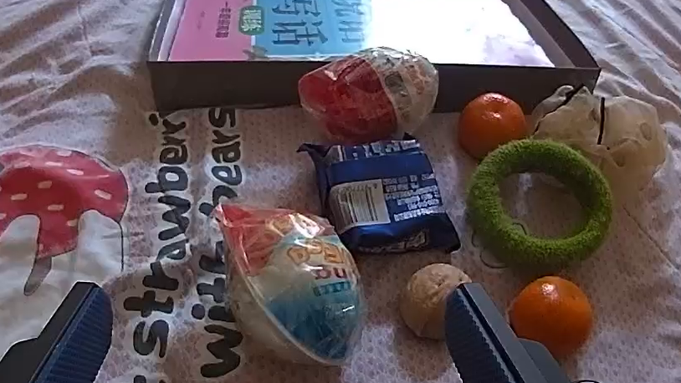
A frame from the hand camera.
(1) From the camera's view, to catch the walnut seen at (432, 300) before it topples sideways into the blue-and-orange wrapped egg toy seen at (296, 286), put the support on its right or left side?
Solution: Left
(2) If the column index for the walnut seen at (432, 300) were accidentally copied from the blue-and-orange wrapped egg toy seen at (296, 286), would it be too small or too large, with columns numbered left to right?
Solution: Too small
(3) If a printer prints this photo starting from its bottom edge, which of the walnut seen at (432, 300) or the blue snack packet seen at (388, 196) gets printed first?
Solution: The walnut
